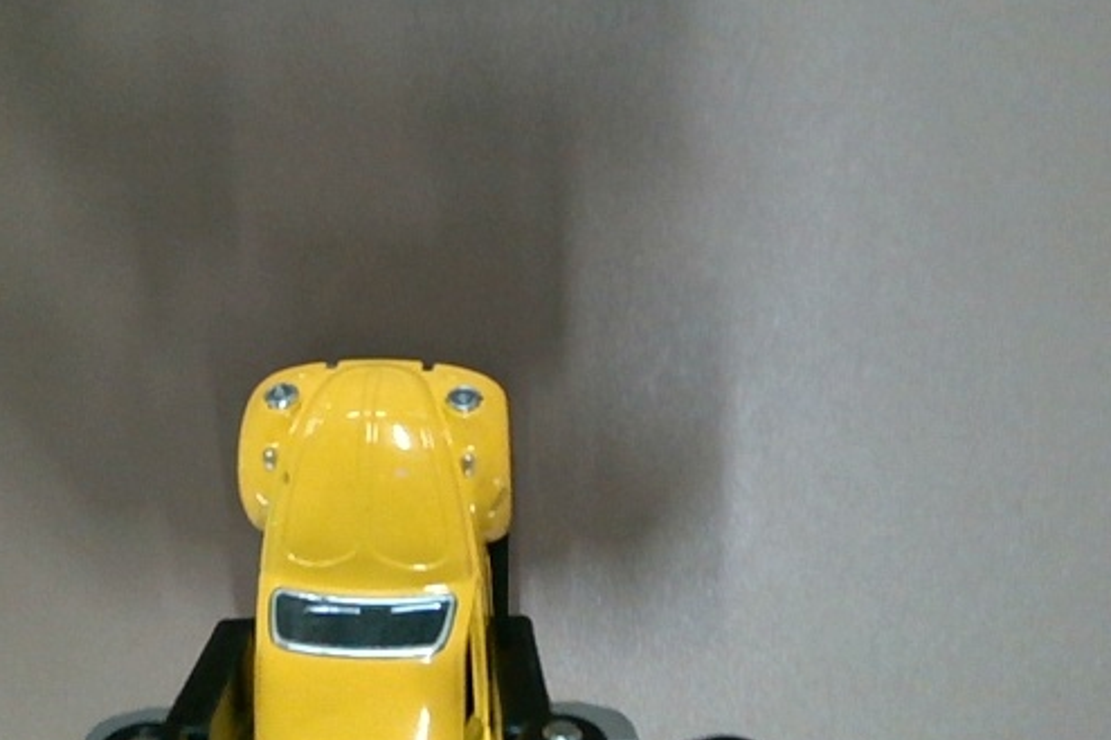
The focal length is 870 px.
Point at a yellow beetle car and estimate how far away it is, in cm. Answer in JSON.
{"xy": [374, 462], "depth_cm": 13.1}
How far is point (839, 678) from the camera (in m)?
0.16
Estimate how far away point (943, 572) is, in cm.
15.4
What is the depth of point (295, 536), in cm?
12.9
